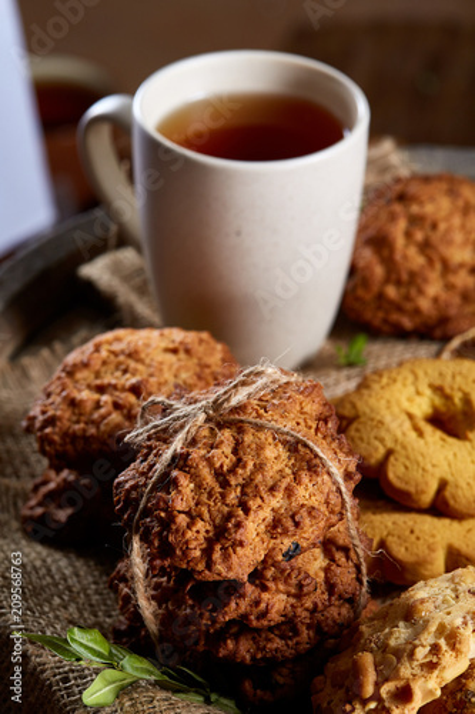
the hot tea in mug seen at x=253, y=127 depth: 0.476 m.
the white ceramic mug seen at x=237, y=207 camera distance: 0.434 m.
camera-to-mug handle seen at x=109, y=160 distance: 0.499 m.
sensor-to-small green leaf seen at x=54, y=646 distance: 0.367 m.
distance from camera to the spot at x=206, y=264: 0.451 m.
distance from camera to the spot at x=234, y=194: 0.431 m.
